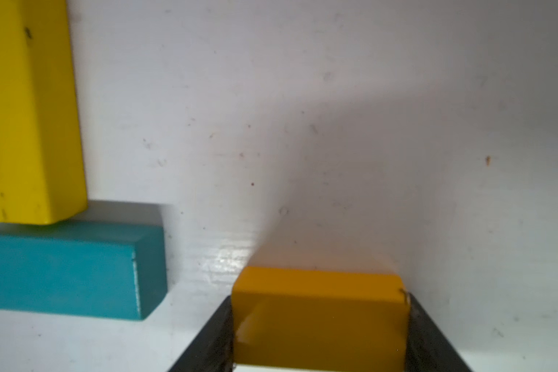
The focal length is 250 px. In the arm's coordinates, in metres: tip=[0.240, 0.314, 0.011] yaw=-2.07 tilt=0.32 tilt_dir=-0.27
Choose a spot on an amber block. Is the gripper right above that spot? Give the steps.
Amber block: pixel (319, 320)
Spot straight below the gripper: (314, 307)
Offset right in the picture ≈ 0.002 m
Offset up in the picture ≈ 0.006 m (as if seen from straight overhead; perspective puts the point's pixel below the landing spot)
Picture right, in the arm's axes = (cos(yaw), sin(yaw)) = (cos(-2.07), sin(-2.07)) = (-0.479, -0.878)
Picture up, in the arm's axes = (-sin(yaw), cos(yaw)) = (0.878, -0.479)
Move = offset right × picture right + offset up × picture up = 0.002 × (-0.479, -0.878) + 0.006 × (0.878, -0.479) = (0.004, -0.005) m
Target = tip + move = (0.240, 0.314) + (0.004, -0.005) = (0.244, 0.309) m
Distance to move = √(0.004² + (-0.005)²) = 0.006 m
Lined up (within 0.02 m)? 0.006 < 0.02, so yes
